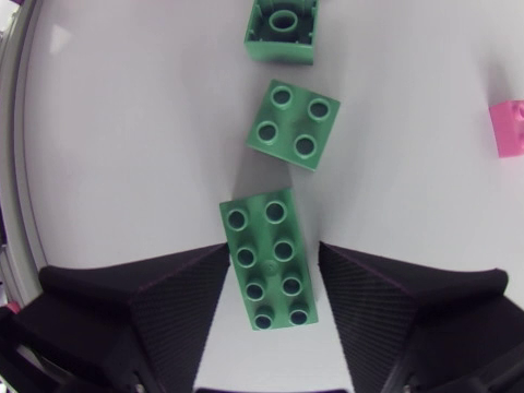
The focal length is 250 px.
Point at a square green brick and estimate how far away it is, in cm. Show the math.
Position in the image: (293, 123)
Edges: (258, 111), (328, 137)
Apparent span = sqrt((328 - 258)^2 + (137 - 111)^2) = 75 px
Physical span: about 3.0 cm
Distance from the camera = focal length * physical span / apparent span = 250 * 3.0 / 75 = 10.0 cm
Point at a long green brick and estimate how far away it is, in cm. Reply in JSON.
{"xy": [271, 273], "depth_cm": 9.9}
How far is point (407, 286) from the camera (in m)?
0.05
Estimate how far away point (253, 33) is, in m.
0.10
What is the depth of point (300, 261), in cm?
9.8
